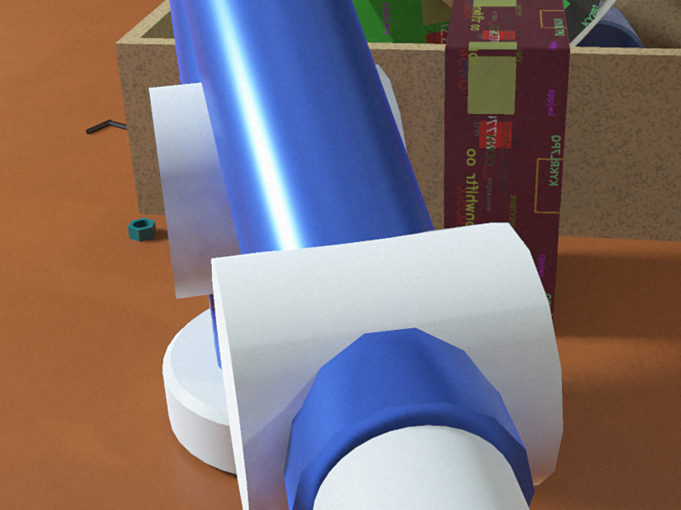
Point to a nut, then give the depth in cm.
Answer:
[141,229], 70.6 cm

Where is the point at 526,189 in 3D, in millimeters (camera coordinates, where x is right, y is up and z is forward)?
(94, 33, 554)

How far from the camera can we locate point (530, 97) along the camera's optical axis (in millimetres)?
530

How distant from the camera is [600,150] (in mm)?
662

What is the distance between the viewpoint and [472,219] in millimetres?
566

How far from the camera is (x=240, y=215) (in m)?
0.402

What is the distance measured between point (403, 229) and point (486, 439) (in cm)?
9.2

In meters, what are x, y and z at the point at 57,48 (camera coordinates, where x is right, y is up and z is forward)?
(-0.279, 0.203, 1.078)

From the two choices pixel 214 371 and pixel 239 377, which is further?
pixel 214 371

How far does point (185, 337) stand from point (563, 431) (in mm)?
189

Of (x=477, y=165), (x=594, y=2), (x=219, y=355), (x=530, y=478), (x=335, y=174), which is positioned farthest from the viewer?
(x=594, y=2)

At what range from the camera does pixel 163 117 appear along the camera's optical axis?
1.464 feet

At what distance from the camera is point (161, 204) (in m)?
0.739

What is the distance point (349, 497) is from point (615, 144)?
42.5 cm

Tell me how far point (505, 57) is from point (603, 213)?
193mm

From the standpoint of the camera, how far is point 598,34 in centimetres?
89.9

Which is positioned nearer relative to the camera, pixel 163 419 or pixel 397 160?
pixel 397 160

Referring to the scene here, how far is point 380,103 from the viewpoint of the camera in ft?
1.380
